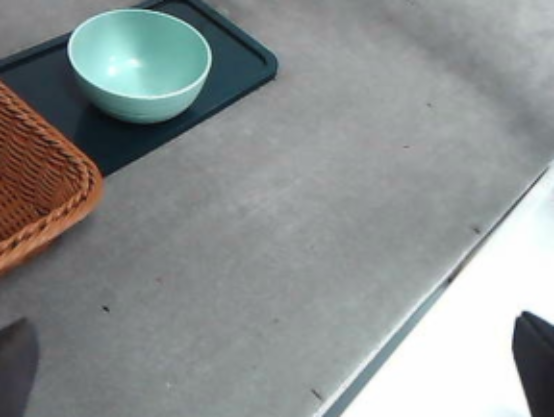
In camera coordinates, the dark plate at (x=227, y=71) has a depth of 64.0cm.
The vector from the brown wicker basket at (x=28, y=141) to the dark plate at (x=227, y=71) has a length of 23.1cm.
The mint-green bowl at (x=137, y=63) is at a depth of 60.2cm.
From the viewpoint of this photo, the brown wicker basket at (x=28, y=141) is 47.2cm away.
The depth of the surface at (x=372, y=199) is 57.1cm.
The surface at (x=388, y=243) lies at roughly 54.3cm from the camera.
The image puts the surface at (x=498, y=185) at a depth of 61.1cm.
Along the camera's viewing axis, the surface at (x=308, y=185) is 56.7cm out.
